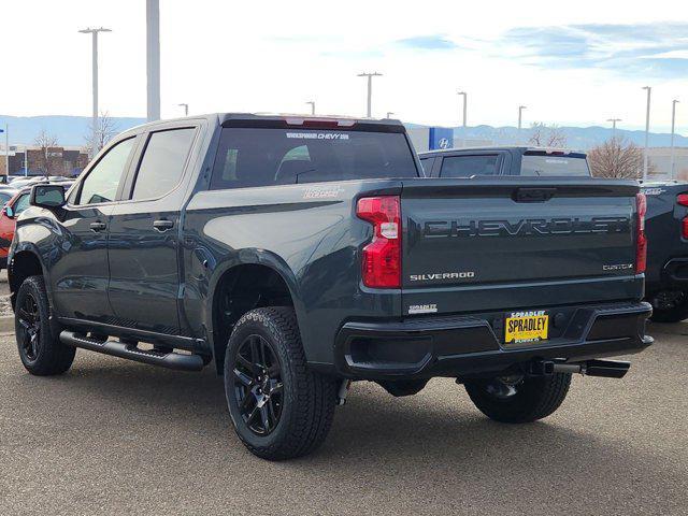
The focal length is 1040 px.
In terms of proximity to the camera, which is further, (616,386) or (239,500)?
(616,386)

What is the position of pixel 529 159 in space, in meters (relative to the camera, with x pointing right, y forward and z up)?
(2.20, 12.32, 1.17)

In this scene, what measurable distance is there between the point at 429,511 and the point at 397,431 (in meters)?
1.63

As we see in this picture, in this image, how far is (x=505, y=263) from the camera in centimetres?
539

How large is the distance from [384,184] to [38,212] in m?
4.29

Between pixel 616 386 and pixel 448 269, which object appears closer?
pixel 448 269

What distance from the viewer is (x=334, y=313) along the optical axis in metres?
5.22

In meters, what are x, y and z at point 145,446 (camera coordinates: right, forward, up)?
(-1.17, 6.10, -1.11)

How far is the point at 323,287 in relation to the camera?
17.4 ft

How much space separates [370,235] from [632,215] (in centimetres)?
176

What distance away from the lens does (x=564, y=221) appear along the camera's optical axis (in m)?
5.62

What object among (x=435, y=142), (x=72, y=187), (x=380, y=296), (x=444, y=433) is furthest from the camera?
(x=435, y=142)

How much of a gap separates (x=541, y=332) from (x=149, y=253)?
8.72 feet

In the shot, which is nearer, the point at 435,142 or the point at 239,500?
the point at 239,500

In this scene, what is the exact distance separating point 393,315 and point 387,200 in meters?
0.56

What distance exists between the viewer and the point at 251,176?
6688 mm

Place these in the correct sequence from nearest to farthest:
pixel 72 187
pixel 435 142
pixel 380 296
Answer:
pixel 380 296 → pixel 72 187 → pixel 435 142

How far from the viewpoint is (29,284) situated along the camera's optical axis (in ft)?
27.4

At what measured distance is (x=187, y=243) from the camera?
6.40 m

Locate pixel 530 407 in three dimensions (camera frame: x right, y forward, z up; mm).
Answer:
(1189, 6613, -956)

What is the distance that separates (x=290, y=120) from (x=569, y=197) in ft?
6.80

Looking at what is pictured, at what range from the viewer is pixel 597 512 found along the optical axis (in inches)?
193

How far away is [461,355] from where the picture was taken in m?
5.17
